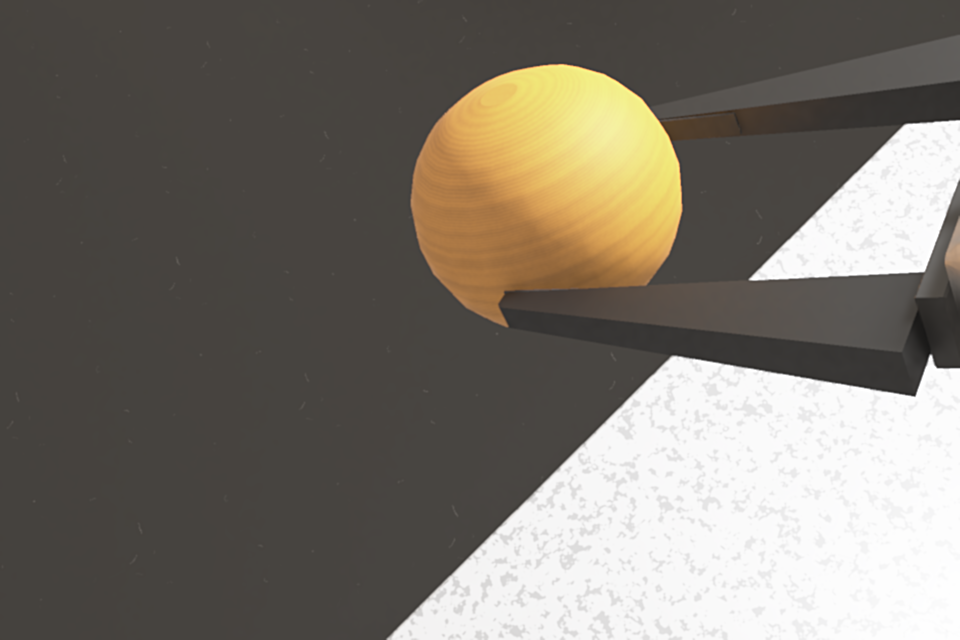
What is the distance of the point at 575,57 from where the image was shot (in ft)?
6.766

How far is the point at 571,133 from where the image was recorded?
32.7 centimetres

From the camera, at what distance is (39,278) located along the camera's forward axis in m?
2.006

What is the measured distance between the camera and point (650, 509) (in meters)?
0.707

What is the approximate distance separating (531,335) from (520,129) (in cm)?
150.8

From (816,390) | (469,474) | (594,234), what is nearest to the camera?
(594,234)

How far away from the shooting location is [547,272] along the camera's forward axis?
0.330m

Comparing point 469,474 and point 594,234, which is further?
point 469,474

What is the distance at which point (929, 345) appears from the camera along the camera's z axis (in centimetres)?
27.2

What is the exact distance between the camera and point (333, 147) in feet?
6.712

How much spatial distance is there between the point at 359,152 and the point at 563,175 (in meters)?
1.733

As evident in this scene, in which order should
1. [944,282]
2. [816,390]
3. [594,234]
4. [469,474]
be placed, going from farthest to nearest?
1. [469,474]
2. [816,390]
3. [594,234]
4. [944,282]

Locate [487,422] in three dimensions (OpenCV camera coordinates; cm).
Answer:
(0.9, 12.8, 178.0)

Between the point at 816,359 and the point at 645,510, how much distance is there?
1.445 feet

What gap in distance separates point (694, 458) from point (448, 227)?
0.409m

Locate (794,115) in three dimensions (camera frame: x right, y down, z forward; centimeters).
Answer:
(7.7, -5.0, 34.9)

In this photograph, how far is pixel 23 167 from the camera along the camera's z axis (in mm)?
2118

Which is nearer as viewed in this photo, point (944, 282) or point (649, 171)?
point (944, 282)

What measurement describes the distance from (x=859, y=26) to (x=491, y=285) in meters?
1.804

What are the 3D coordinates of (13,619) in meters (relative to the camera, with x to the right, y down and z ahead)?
(-0.571, 0.366, 1.741)

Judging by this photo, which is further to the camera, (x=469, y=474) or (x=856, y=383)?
(x=469, y=474)

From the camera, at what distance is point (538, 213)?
0.324 meters

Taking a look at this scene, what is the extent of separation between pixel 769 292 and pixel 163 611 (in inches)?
60.39
